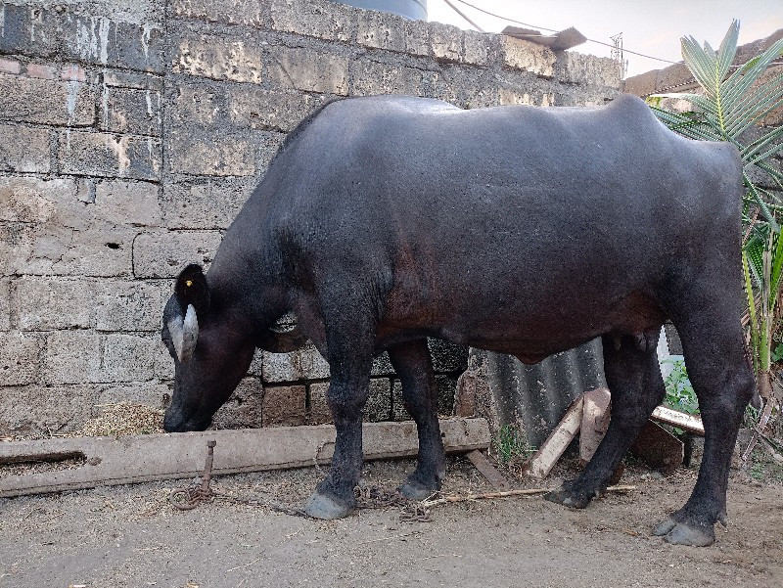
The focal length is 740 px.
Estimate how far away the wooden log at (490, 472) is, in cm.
416.0
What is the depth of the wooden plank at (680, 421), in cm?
444.5
